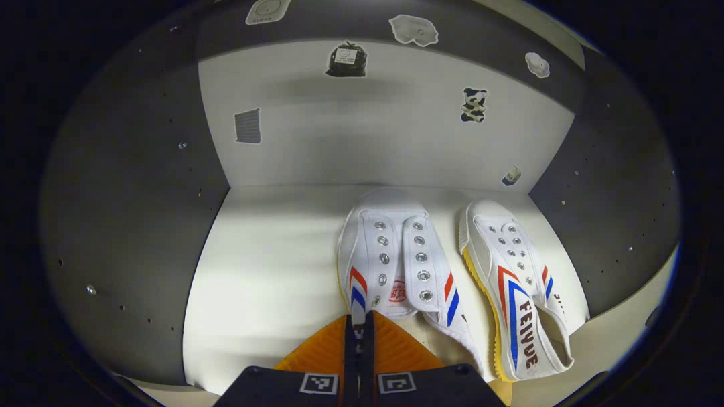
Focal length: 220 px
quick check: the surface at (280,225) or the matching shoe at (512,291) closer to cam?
The matching shoe at (512,291).
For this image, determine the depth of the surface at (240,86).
Approx. 174 millimeters.
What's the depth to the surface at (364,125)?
Approx. 234 millimeters.
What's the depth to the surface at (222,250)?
Approx. 195 millimeters.
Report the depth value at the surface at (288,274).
Approx. 190 millimeters.
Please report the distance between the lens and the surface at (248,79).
Approx. 172 millimeters.
